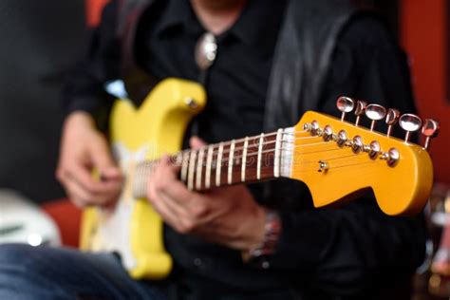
Query: From where this photo was taken, how far away is the guitar neck (feet)?
Result: Around 5.3 ft
Query: Determine the physical width of the guitar neck. (Unit: feet)
Result: Around 0.2 ft
Query: Pick the farther one: the yellow electric guitar or the guitar body.
Result: The guitar body
